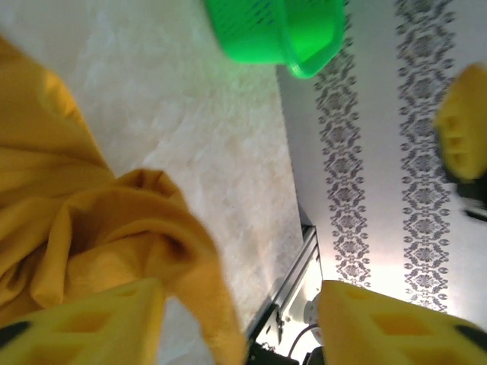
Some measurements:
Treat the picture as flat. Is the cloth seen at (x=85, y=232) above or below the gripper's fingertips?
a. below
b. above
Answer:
b
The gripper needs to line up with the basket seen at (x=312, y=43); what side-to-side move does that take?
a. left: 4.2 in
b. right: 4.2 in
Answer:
b
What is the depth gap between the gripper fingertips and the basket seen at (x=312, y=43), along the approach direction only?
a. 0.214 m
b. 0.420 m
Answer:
b
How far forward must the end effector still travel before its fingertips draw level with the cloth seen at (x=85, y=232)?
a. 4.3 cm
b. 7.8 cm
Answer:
b
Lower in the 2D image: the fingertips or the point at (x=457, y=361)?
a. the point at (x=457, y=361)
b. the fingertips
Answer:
a
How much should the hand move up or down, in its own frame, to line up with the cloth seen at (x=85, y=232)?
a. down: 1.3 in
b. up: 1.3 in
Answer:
a
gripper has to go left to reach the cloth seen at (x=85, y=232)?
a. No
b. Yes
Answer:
b
